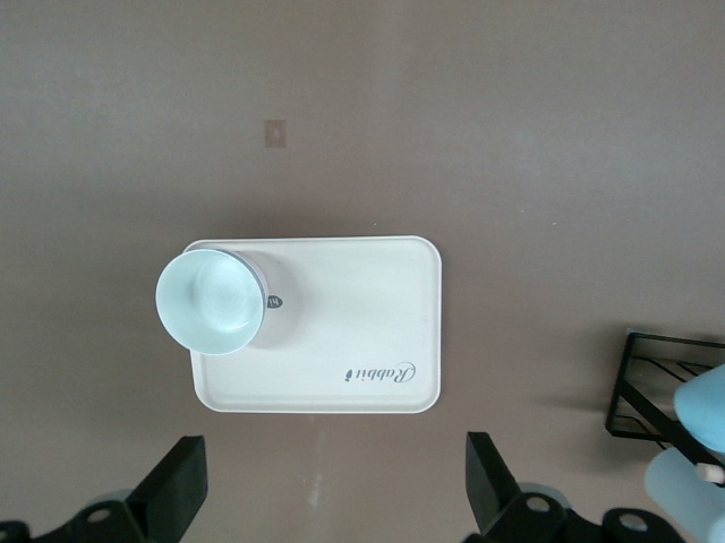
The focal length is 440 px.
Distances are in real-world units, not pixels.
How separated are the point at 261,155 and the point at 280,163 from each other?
2.3 cm

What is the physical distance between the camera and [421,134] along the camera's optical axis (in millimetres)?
477

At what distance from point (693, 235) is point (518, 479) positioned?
0.358m

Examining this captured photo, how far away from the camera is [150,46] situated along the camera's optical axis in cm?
47.4

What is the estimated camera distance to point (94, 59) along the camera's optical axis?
0.480 meters

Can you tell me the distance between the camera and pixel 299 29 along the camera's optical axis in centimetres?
46.1

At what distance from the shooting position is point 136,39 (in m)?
0.473

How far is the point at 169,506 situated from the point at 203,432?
49.8 centimetres

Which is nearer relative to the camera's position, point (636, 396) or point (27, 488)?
point (636, 396)

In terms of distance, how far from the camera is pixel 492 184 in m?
0.484

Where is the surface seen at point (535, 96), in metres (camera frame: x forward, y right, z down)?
(0.462, 0.179, -0.190)

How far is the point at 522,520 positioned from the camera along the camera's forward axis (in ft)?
0.321

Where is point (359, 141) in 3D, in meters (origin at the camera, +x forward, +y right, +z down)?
(0.482, -0.007, -0.148)

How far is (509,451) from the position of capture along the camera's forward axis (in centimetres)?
55.3

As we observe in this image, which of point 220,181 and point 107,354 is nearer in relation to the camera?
point 220,181

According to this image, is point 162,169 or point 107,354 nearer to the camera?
point 162,169

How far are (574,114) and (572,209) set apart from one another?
0.330 feet
